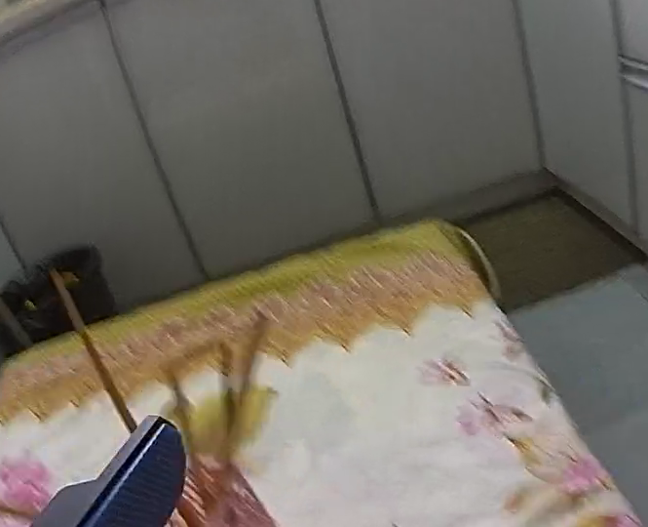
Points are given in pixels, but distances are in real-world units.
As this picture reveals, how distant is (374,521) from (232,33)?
971 mm

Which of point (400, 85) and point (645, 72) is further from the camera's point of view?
point (400, 85)

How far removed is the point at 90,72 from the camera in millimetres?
1100

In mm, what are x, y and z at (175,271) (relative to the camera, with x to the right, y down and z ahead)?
(-331, 19, 1313)

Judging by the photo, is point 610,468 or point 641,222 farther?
point 641,222

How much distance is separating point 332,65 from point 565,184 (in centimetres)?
57.6

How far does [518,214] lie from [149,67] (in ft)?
2.90

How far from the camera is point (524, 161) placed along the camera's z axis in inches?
51.54

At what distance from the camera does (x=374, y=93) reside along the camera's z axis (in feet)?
3.93

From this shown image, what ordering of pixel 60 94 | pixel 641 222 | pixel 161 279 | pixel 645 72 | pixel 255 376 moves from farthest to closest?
pixel 161 279 → pixel 60 94 → pixel 641 222 → pixel 645 72 → pixel 255 376

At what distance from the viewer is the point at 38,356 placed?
0.74m

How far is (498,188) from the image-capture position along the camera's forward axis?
52.50 inches

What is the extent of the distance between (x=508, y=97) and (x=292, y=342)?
0.87 m

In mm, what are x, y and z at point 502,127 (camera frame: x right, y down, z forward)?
(389, -303, 1264)

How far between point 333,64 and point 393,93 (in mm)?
139

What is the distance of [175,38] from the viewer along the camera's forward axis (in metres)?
1.10

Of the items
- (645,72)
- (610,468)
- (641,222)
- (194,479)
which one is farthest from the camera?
(641,222)

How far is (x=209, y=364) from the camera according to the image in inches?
24.37

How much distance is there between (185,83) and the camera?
1137 millimetres

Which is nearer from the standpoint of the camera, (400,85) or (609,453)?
(609,453)

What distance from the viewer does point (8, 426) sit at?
0.62 meters

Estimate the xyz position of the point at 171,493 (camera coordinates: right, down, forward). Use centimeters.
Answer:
(-3.1, 4.5, 11.1)

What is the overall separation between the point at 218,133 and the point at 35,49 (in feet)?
1.42
